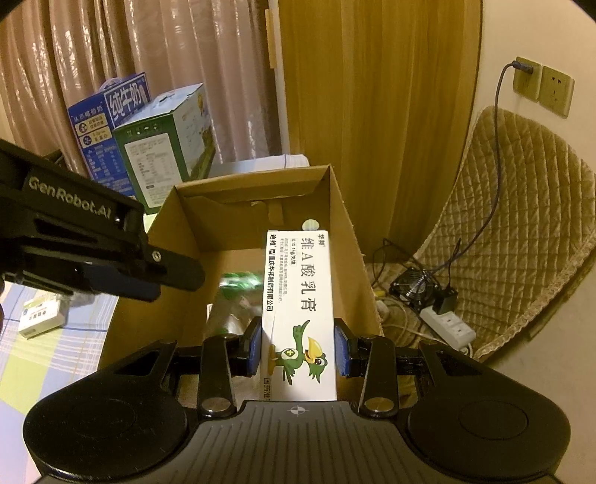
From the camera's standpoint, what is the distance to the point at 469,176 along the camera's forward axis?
1.856 ft

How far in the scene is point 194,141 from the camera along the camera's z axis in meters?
0.505

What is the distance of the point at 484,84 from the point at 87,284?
2.738 feet

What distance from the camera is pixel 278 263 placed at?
0.487ft

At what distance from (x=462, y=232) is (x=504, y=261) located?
16.6 centimetres

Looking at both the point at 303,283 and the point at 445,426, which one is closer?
the point at 445,426

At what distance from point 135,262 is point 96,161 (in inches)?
19.41

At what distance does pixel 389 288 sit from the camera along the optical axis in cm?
75.1

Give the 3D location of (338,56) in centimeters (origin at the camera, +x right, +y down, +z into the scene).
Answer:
(8.9, -43.2, 47.9)

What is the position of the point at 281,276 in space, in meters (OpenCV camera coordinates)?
(-0.008, 0.010, 0.144)

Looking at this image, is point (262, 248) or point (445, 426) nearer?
point (445, 426)

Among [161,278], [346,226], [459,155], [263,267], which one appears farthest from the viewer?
[459,155]

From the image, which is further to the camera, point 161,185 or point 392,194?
point 392,194

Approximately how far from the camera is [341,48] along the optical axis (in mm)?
467

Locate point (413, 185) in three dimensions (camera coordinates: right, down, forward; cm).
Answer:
(33.6, -21.0, 74.1)

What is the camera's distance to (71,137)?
44.26 inches

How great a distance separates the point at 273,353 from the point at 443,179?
806mm

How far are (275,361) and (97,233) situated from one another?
91 mm

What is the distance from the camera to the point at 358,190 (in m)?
0.739

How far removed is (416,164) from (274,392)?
0.742 metres

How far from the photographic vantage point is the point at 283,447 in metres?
0.045

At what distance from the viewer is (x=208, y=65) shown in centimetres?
107.3

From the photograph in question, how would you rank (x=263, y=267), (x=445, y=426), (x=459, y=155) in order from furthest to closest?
(x=459, y=155), (x=263, y=267), (x=445, y=426)
